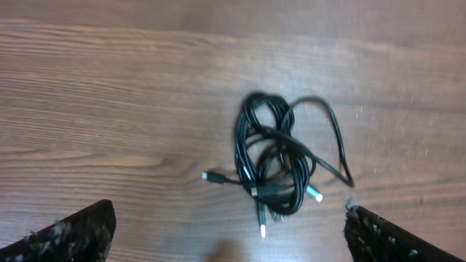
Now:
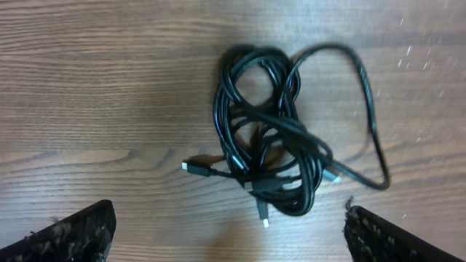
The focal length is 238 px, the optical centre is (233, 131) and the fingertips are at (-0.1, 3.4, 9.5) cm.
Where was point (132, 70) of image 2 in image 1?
[181, 100]
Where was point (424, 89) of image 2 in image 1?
[373, 135]
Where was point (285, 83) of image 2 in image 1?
[284, 117]
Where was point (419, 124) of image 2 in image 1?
[374, 159]
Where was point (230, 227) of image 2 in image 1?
[231, 237]
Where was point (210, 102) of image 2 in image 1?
[230, 128]
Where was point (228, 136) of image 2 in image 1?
[243, 149]
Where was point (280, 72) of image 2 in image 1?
[281, 111]
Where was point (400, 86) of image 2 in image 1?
[358, 131]
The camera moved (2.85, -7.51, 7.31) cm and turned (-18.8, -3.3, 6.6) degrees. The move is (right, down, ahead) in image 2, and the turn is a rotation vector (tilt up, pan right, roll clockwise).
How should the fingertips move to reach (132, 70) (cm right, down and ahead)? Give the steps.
Same point in image 1: (181, 100)
Lens distortion: small
Without the rotation = (181, 100) rotated by (18.8, 3.3, -6.6) degrees = (183, 21)
Disparity in x = 183 − 132 = 51 px
Pixels from centre = 183 − 233 = -50 px
Depth = (focal length × move right − pixels from centre × move ahead) / disparity = (238 × 2.85 − (-50) × 7.31) / 51 = (678.3 − (-365.5)) / 51 = 1043.8 / 51 = 20.5 cm
Right of the camera = (x − centre x) × depth / focal length = (132 − 233) × 20.5 / 238 = -8.7 cm
Down from the camera = (y − centre y) × depth / focal length = (70 − 131) × 20.5 / 238 = -5.3 cm
From the fingertips = (right, down, depth) − fingertips = (-8.7, -5.3, 20.5) − (-0.1, 3.4, 9.5) = (-8.6, -8.7, 11.0) cm
Between the fingers? no
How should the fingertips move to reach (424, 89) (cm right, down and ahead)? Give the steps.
Same point in image 1: (373, 135)
Lens distortion: small
Without the rotation = (373, 135) rotated by (18.8, 3.3, -6.6) degrees = (397, 34)
Disparity in y = 34 − 89 = -55 px
Pixels from centre = 34 − 131 = -97 px
Depth = (focal length × move down − pixels from centre × move ahead) / disparity = (238 × (-7.51) − (-97) × 7.31) / (-55) = (-1787.38 − (-709.07)) / (-55) = -1078.31 / (-55) = 19.6 cm
Right of the camera ≈ 15.9 cm
Down from the camera ≈ -3.5 cm
From the fingertips = (right, down, depth) − fingertips = (15.9, -3.5, 19.6) − (-0.1, 3.4, 9.5) = (16.0, -6.9, 10.1) cm
Between the fingers? no
